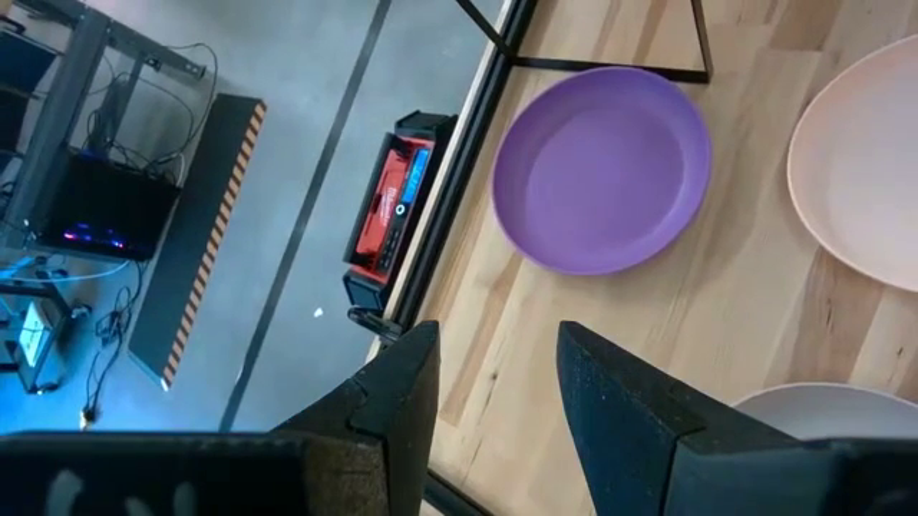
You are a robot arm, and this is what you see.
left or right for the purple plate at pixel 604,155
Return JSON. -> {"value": "right"}
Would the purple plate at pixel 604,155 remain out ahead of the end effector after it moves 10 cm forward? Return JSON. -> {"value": true}
